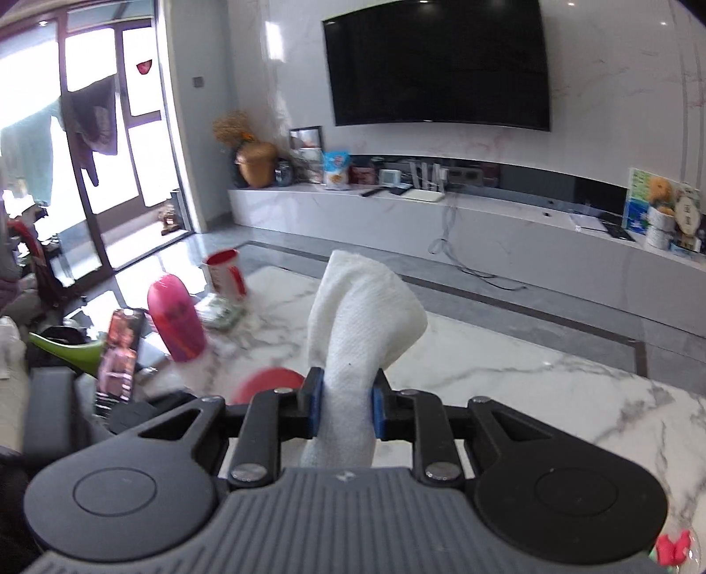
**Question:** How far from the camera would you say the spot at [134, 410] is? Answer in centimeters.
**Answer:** From the lens, the spot at [134, 410] is about 21.3 cm away.

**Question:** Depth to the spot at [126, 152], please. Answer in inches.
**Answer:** The camera is separated from the spot at [126, 152] by 103.9 in.

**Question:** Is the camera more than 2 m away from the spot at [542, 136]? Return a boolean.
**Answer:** false

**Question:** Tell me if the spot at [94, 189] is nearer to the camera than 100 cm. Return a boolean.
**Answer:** false

